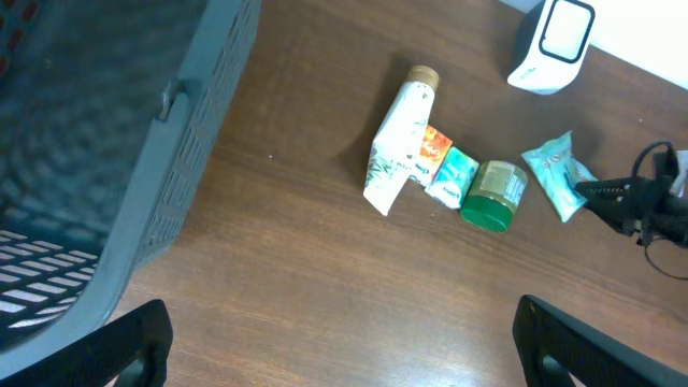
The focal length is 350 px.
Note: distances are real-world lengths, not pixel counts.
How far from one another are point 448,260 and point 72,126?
0.509 m

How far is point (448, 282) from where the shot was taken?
0.502 meters

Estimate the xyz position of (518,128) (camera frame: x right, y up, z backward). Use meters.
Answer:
(0.279, 0.106, -0.560)

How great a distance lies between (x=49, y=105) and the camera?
1.303ft

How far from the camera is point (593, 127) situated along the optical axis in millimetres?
593

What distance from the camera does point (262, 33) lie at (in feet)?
1.609

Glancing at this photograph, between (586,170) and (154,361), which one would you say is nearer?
(154,361)

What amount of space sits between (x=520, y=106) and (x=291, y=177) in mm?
390

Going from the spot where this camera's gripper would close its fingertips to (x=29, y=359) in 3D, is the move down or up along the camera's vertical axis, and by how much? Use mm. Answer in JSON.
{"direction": "down", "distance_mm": 44}

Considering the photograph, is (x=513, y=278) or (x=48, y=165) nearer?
(x=48, y=165)

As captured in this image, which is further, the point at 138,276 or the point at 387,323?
the point at 387,323

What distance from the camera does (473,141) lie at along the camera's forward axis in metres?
0.539

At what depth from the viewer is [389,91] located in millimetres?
520

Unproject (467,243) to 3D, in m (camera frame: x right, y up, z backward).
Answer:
(0.180, -0.073, -0.515)

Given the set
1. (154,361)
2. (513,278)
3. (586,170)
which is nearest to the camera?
(154,361)

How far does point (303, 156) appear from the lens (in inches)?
18.89

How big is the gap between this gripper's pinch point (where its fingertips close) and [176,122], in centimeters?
15.3

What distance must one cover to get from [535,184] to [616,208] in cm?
11.1

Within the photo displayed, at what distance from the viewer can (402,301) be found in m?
0.484

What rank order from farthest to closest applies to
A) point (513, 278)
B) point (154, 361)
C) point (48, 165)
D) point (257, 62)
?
point (513, 278)
point (257, 62)
point (48, 165)
point (154, 361)

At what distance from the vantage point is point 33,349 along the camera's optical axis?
165 millimetres

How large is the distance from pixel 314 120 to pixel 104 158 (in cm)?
25.9

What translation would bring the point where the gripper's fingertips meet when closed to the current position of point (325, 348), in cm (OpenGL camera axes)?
(-2.5, -16.8, -35.9)

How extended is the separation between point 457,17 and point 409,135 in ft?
0.804

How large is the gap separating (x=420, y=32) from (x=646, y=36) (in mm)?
380

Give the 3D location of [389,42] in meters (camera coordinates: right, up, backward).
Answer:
(0.067, 0.231, -0.531)

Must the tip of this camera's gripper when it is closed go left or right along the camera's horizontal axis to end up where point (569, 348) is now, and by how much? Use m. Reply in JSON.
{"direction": "right", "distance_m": 0.048}
